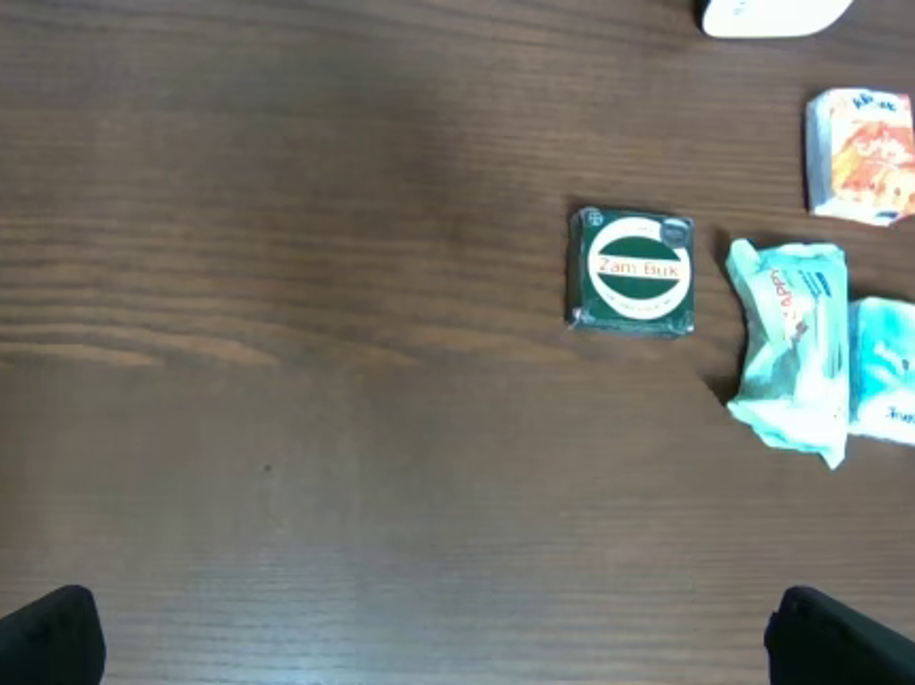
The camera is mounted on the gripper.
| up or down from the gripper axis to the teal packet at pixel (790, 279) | down |
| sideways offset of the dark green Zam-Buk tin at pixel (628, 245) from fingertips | right 11 centimeters |
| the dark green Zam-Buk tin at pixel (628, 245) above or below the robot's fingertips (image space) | above |
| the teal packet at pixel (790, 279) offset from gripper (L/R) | right 19 centimeters |
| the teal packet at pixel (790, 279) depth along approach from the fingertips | 29 centimeters |
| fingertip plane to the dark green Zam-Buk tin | 29 centimeters |
